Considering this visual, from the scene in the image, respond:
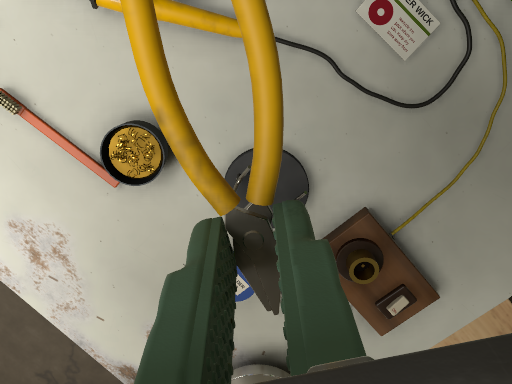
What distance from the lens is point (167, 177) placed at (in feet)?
1.71

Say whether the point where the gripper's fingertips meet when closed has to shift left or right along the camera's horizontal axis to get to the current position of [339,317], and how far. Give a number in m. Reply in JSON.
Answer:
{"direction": "right", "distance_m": 0.018}

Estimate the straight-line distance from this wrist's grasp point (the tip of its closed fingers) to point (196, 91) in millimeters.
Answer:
363

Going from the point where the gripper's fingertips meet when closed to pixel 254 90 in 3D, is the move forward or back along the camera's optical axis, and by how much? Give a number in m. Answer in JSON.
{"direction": "back", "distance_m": 0.023}

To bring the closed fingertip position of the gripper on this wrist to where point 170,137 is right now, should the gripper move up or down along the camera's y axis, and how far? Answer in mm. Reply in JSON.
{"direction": "up", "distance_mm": 31}

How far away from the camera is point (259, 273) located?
0.489 feet

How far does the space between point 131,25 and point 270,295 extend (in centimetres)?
9.5

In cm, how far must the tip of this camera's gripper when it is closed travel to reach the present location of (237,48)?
36.1

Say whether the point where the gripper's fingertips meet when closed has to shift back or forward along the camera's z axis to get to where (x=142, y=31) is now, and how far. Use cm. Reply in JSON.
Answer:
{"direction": "back", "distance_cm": 3.0}

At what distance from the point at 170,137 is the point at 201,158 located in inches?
0.44

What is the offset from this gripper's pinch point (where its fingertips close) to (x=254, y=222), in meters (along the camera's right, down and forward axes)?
(0.000, -0.005, -0.009)

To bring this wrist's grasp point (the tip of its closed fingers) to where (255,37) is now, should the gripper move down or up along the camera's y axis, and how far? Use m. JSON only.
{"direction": "up", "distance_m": 0.057}

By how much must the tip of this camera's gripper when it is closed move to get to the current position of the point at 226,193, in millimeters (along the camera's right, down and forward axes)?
(-9, -14, -13)

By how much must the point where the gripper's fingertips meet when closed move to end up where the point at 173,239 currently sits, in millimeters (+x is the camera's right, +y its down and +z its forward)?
(-101, 44, 395)

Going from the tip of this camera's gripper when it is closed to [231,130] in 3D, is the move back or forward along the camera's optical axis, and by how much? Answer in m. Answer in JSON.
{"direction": "forward", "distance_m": 0.349}

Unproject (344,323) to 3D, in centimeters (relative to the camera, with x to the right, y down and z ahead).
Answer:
(1.8, 2.6, 8.8)

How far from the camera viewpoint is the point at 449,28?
0.46 m

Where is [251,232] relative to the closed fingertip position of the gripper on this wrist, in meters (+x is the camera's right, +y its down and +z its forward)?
(-0.001, -0.002, -0.009)

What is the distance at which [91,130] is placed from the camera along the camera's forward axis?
502mm
